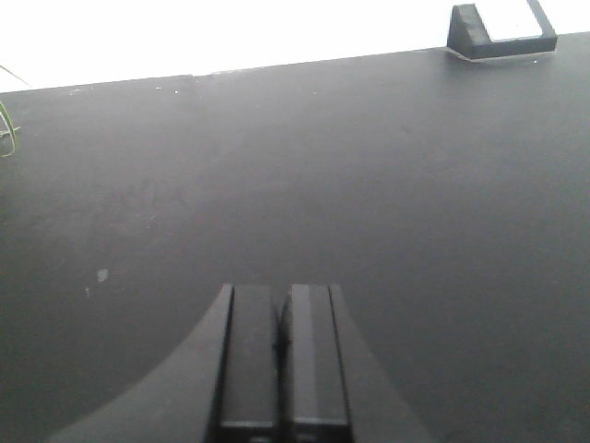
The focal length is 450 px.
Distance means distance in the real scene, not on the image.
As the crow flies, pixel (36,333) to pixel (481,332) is 28.9 cm.
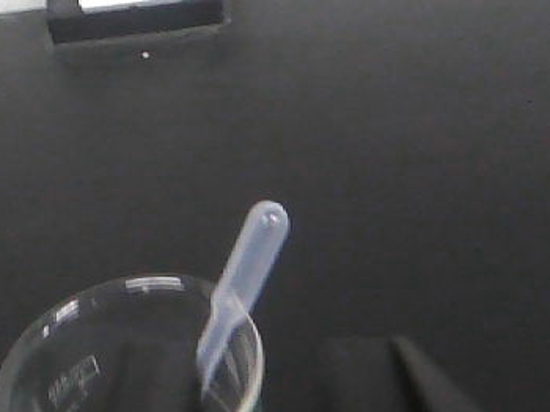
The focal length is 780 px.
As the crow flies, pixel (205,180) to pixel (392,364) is 37.4 cm.
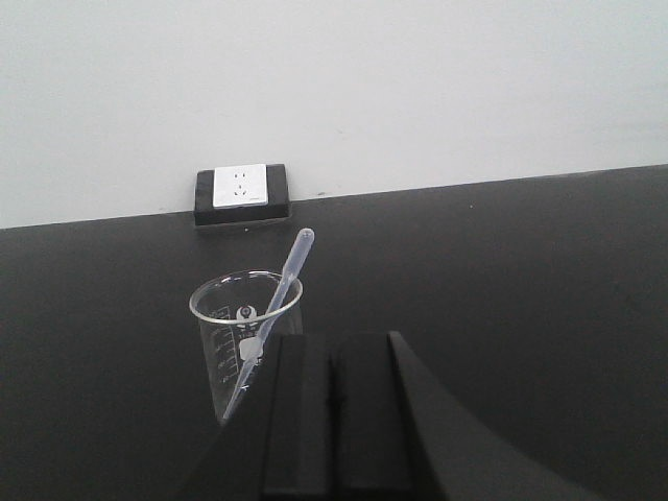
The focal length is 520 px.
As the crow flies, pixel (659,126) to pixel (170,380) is 92.4 cm.
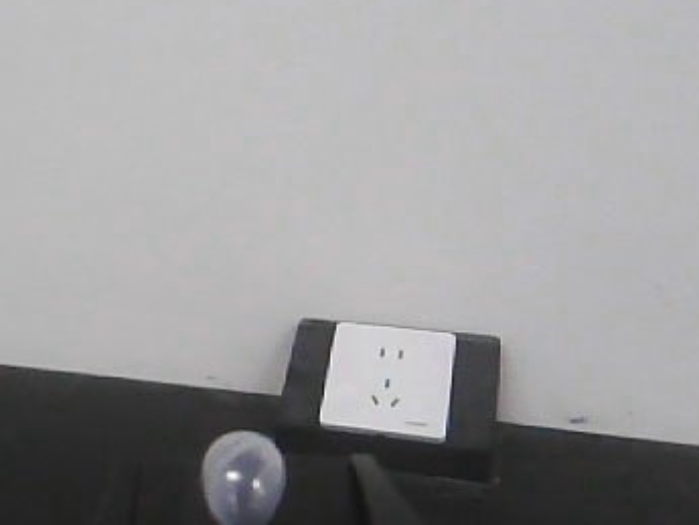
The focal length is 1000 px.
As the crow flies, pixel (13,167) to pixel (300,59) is 24.3 cm.
